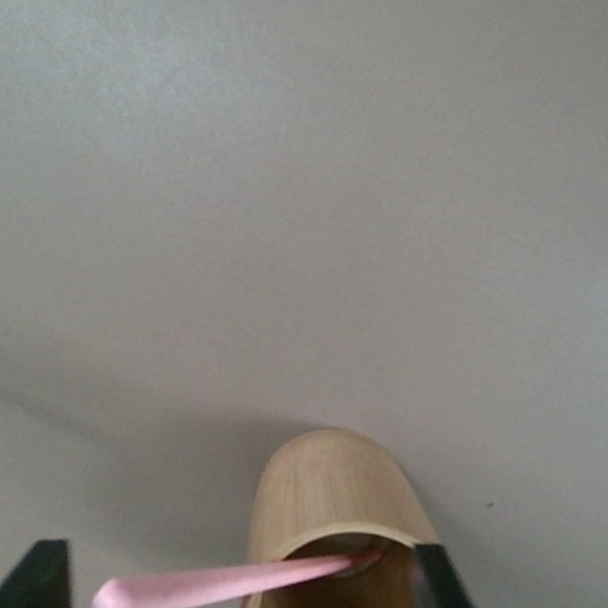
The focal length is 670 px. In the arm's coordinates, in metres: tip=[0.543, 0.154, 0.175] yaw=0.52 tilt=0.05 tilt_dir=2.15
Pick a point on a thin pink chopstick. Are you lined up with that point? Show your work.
Thin pink chopstick: pixel (138, 596)
Spot straight below the gripper: (266, 417)
Gap right in the picture ≈ -0.020 m
Gap up in the picture ≈ 0.006 m, ignoring height (the point only appears below the landing spot because of the viewpoint)
Picture right, in the arm's axes = (cos(yaw), sin(yaw)) = (cos(0.52), sin(0.52)) = (0.868, 0.497)
Picture up, in the arm's axes = (-sin(yaw), cos(yaw)) = (-0.497, 0.868)
Move = gap right × picture right + gap up × picture up = -0.020 × (0.868, 0.497) + 0.006 × (-0.497, 0.868) = (-0.020, -0.005) m
New position = tip + move = (0.543, 0.154) + (-0.020, -0.005) = (0.523, 0.149) m
Distance to move = √((-0.020)² + (-0.005)²) = 0.021 m
Lined up (within 0.02 m)? 0.021 ≥ 0.02, so no
